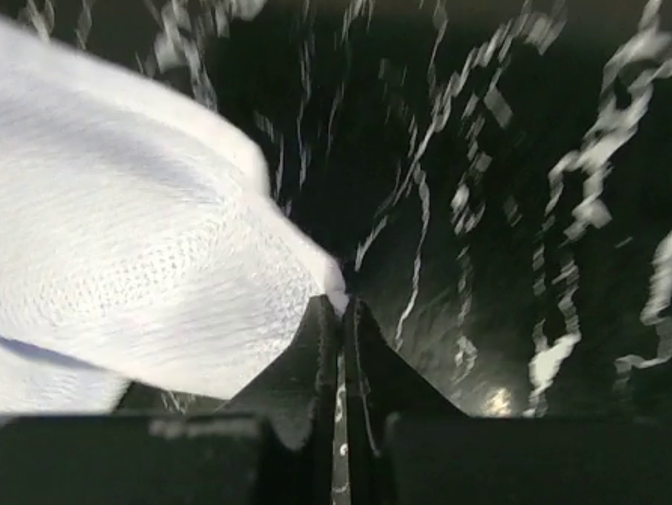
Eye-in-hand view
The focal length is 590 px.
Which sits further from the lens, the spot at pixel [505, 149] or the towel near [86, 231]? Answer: spot at pixel [505, 149]
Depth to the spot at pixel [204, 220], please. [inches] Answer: 8.2
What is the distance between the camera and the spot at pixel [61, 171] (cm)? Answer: 21.9
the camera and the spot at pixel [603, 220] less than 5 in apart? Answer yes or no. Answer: No
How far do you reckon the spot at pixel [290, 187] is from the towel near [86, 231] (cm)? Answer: 10.9
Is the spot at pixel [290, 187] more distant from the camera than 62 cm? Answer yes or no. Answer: No
